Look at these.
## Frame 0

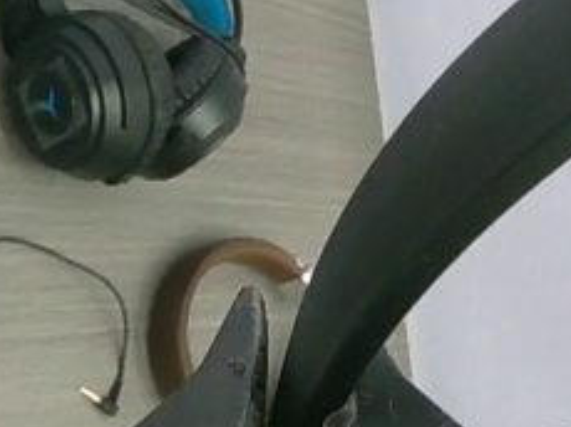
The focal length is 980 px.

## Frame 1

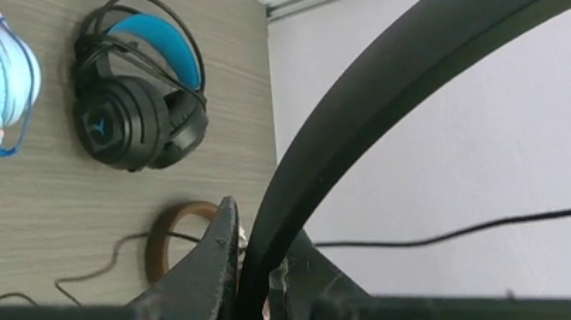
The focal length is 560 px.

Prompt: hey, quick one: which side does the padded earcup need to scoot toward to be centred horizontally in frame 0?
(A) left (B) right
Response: B

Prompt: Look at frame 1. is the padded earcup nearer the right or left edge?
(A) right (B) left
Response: B

